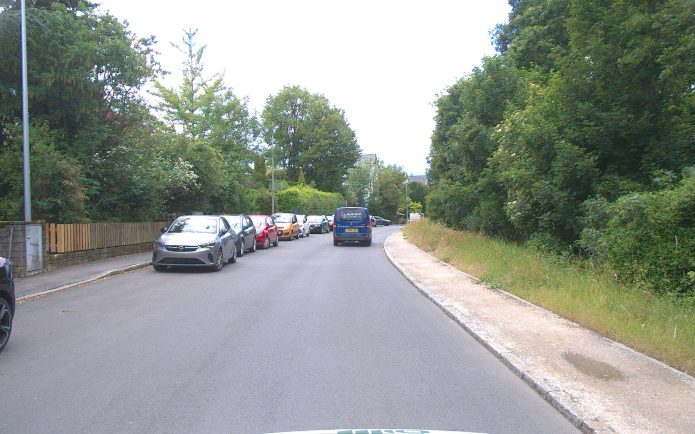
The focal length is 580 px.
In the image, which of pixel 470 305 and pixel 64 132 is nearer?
pixel 470 305

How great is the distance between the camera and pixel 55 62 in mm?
17302

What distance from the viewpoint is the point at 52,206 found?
15.5m

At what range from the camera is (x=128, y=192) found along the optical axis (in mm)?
19872

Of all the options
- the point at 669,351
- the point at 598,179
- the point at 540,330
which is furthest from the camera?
the point at 598,179

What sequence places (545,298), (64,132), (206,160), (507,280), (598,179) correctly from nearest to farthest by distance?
(545,298), (507,280), (598,179), (64,132), (206,160)

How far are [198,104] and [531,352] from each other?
3930 cm

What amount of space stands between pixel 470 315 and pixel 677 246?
16.1 feet

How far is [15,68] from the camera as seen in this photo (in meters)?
17.6

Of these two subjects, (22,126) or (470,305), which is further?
(22,126)

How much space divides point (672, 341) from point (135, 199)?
61.9 feet

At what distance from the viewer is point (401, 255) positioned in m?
21.1

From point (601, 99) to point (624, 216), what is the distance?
5048mm

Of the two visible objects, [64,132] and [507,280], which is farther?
[64,132]

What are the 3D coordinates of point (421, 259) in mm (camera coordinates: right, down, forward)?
(2233, 1441, 19014)

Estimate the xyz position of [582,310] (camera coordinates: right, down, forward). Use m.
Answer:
(3.16, 1.28, 8.03)

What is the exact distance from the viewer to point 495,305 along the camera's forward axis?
986 centimetres

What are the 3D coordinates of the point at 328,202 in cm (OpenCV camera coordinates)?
(-280, -117, 6507)

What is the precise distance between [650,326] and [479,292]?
488 centimetres

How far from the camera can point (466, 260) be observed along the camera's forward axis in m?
16.0

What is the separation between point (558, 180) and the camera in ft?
53.1

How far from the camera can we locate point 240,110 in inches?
1495

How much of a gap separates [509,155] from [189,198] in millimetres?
15841
